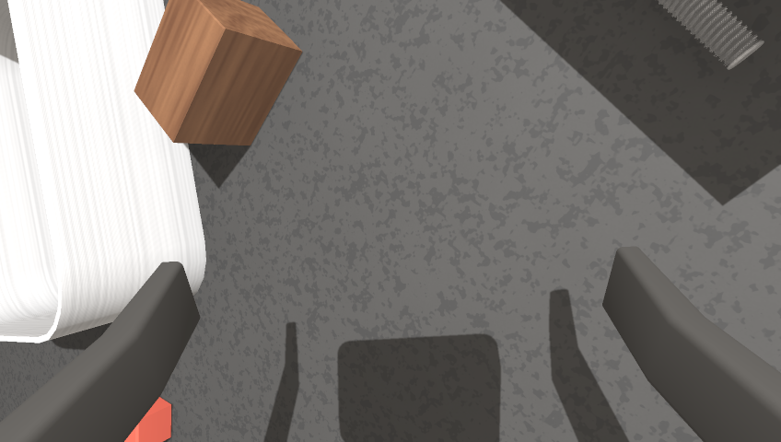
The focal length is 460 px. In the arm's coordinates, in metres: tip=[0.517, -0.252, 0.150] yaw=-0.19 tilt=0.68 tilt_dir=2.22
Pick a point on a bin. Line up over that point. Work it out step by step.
Bin: at (85, 168)
Where the gripper would land if lowered straight down: (493, 242)
Gap right in the picture ≈ -0.181 m
Gap up in the picture ≈ 0.034 m
Picture right, in the arm's axes = (cos(yaw), sin(yaw)) = (cos(-0.19), sin(-0.19)) = (0.982, -0.189)
Picture up, in the arm's axes = (-sin(yaw), cos(yaw)) = (0.189, 0.982)
Move = gap right · picture right + gap up · picture up = -0.181 · (0.982, -0.189) + 0.034 · (0.189, 0.982) = (-0.171, 0.068) m
Goal = tip + move = (0.517, -0.252) + (-0.171, 0.068) = (0.346, -0.184) m
Length of the move = √((-0.171)² + 0.068²) = 0.184 m
Lined up already (within 0.02 m)? 0.184 ≥ 0.02, so no
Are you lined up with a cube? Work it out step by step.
Cube: at (154, 424)
Where the gripper would land if lowered straight down: (493, 242)
Gap right in the picture ≈ -0.222 m
Gap up in the picture ≈ -0.127 m
Picture right, in the arm's axes = (cos(yaw), sin(yaw)) = (cos(-0.19), sin(-0.19)) = (0.982, -0.189)
Picture up, in the arm's axes = (-sin(yaw), cos(yaw)) = (0.189, 0.982)
Move = gap right · picture right + gap up · picture up = -0.222 · (0.982, -0.189) + (-0.127) · (0.189, 0.982) = (-0.242, -0.083) m
Goal = tip + move = (0.517, -0.252) + (-0.242, -0.083) = (0.275, -0.335) m
Length of the move = √((-0.242)² + (-0.083)²) = 0.256 m
Lined up (within 0.02 m)? 0.256 ≥ 0.02, so no
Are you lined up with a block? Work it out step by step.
Block: at (215, 71)
Where the gripper would land if lowered straight down: (493, 242)
Gap right in the picture ≈ -0.104 m
Gap up in the picture ≈ 0.073 m
Picture right, in the arm's axes = (cos(yaw), sin(yaw)) = (cos(-0.19), sin(-0.19)) = (0.982, -0.189)
Picture up, in the arm's axes = (-sin(yaw), cos(yaw)) = (0.189, 0.982)
Move = gap right · picture right + gap up · picture up = -0.104 · (0.982, -0.189) + 0.073 · (0.189, 0.982) = (-0.088, 0.091) m
Goal = tip + move = (0.517, -0.252) + (-0.088, 0.091) = (0.429, -0.161) m
Length of the move = √((-0.088)² + 0.091²) = 0.127 m
Lined up (within 0.02 m)? 0.127 ≥ 0.02, so no
